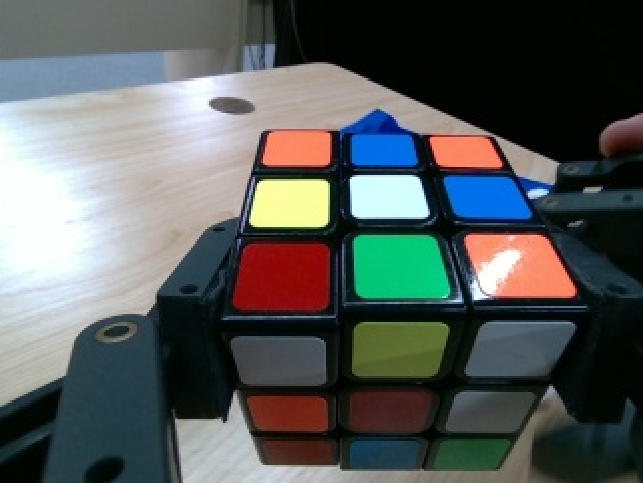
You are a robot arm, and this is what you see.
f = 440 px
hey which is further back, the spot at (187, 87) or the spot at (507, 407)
The spot at (187, 87)
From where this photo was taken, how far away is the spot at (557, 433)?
Approximately 211 millimeters
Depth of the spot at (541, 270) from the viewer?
Approximately 73 millimeters
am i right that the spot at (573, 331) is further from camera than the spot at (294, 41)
No
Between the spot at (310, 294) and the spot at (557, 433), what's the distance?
Approximately 202 millimeters
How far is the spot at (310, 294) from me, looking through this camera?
Approximately 71 millimeters
